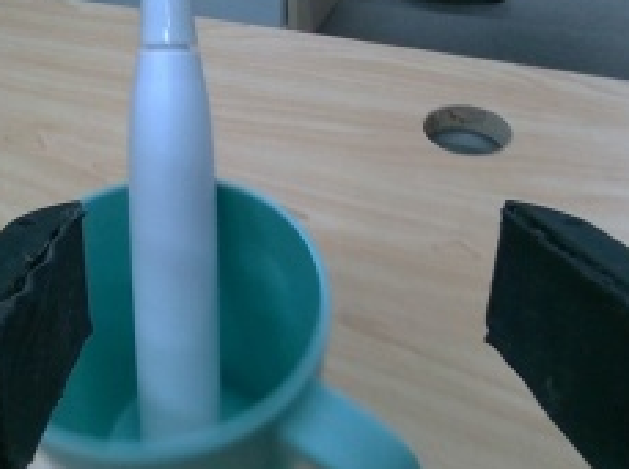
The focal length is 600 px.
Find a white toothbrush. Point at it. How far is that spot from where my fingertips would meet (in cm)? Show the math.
Where the fingertips would meet: pixel (285, 234), depth ≈ 11.2 cm
White toothbrush: pixel (171, 212), depth ≈ 15.5 cm
Forward = object depth - fingertip depth = 15.5 - 11.2 = 4.3 cm
Right of the fingertips ≈ -2.6 cm
Down from the fingertips ≈ -0.3 cm
Total distance = √(forward² + right² + down²) = √(4.3² + (-2.6)² + (-0.3)²) = 5.0 cm
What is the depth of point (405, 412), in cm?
22.5
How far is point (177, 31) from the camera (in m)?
0.153
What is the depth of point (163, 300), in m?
0.160
